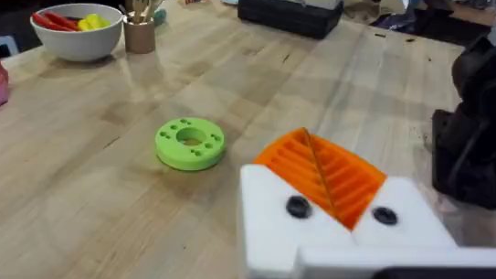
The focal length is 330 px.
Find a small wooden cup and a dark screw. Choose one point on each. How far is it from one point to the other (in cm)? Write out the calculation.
Small wooden cup: pixel (139, 32), depth ≈ 62.4 cm
Dark screw: pixel (299, 211), depth ≈ 11.5 cm
Gap in the image plane ≈ 27.8 cm
Depth gap = 62.4 - 11.5 = 50.9 cm
Total distance = √(gap in the image plane² + depth gap²) = √(27.8² + 50.9²) = 58.0 cm
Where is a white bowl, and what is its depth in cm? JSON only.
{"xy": [84, 46], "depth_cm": 55.5}
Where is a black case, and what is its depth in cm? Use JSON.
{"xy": [310, 21], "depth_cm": 76.6}
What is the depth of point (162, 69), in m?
0.605
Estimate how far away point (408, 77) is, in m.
0.658
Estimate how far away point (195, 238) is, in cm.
32.7
